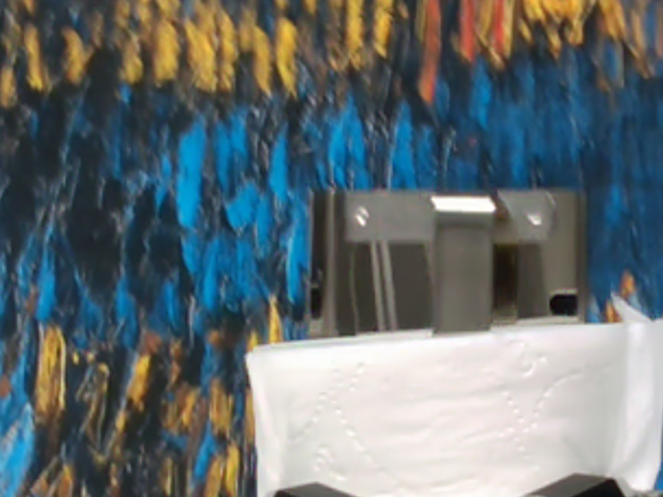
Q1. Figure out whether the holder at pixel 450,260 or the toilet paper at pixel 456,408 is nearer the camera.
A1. the toilet paper

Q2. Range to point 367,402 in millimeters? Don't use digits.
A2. two hundred seventeen millimetres

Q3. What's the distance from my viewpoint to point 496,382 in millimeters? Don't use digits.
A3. two hundred sixteen millimetres

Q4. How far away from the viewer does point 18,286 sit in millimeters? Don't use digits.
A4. three hundred ninety-two millimetres

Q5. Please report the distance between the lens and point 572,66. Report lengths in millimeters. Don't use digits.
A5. three hundred sixty-seven millimetres

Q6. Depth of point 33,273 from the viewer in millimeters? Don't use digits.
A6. three hundred ninety-two millimetres

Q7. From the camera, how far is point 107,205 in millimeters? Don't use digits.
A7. three hundred ninety millimetres

